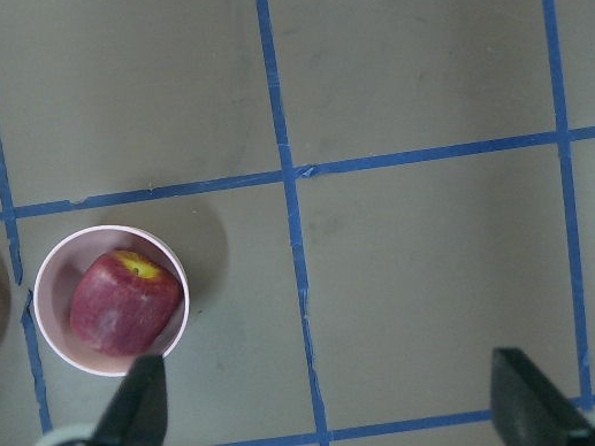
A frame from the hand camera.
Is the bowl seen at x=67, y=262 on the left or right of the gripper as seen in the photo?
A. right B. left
B
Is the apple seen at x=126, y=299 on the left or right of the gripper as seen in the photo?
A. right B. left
B
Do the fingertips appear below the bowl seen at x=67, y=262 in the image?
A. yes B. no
A
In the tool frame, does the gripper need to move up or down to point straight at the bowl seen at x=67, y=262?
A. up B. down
B
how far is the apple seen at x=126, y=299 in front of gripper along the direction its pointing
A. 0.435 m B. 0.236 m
B
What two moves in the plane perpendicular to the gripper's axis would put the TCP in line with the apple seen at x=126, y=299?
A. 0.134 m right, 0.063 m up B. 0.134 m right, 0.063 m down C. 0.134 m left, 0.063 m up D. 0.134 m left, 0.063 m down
D
